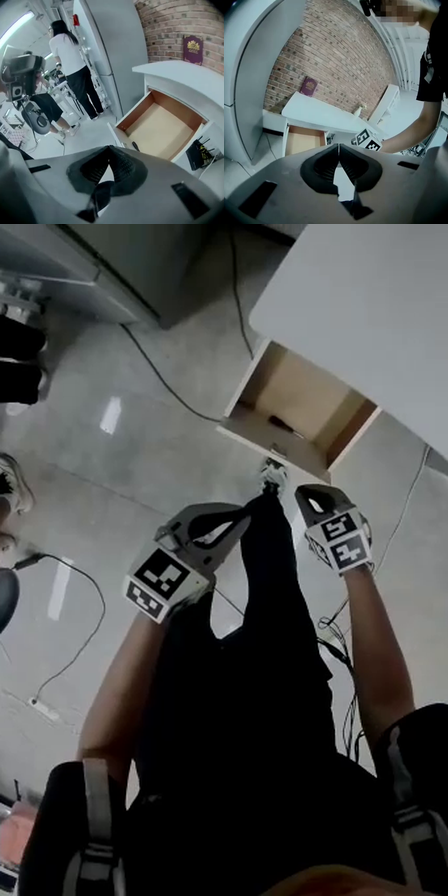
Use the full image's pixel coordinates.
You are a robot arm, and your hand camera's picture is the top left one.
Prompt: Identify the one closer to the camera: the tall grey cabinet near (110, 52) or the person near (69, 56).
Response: tall grey cabinet

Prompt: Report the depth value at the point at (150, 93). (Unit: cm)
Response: 33.0

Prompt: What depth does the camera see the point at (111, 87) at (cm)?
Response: 64.8

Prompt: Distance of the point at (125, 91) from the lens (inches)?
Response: 28.1

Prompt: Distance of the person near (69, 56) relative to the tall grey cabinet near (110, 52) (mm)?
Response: 496

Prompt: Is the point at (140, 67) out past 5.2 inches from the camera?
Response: yes

